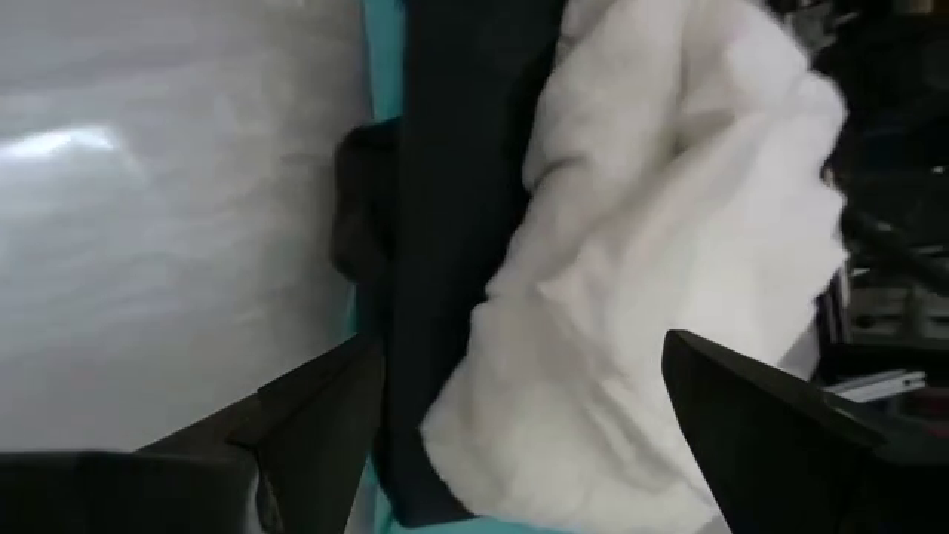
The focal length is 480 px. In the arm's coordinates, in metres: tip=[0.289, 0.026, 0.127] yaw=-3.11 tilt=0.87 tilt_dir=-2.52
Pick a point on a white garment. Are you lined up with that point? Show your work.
White garment: at (673, 238)
Spot straight below the gripper: (295, 338)
Offset right in the picture ≈ 0.071 m
Offset up in the picture ≈ 0.035 m
Picture right, in the arm's axes = (cos(yaw), sin(yaw)) = (cos(-3.11), sin(-3.11)) = (-1.000, -0.032)
Picture up, in the arm's axes = (-sin(yaw), cos(yaw)) = (0.032, -1.000)
Move = offset right × picture right + offset up × picture up = 0.071 × (-1.000, -0.032) + 0.035 × (0.032, -1.000) = (-0.070, -0.037) m
Target = tip + move = (0.289, 0.026) + (-0.070, -0.037) = (0.219, -0.011) m
Distance to move = √((-0.070)² + (-0.037)²) = 0.079 m
Lined up (within 0.02 m)? 0.079 ≥ 0.02, so no
